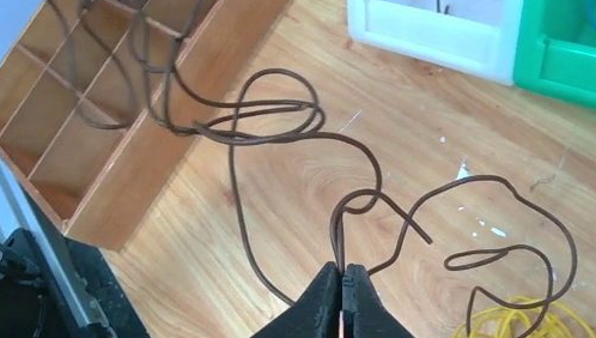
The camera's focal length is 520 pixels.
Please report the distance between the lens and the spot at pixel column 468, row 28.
11.0 inches
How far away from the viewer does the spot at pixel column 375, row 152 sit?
13.3 inches
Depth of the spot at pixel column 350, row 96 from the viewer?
14.5 inches
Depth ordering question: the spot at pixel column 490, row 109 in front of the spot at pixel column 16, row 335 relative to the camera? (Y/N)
Y
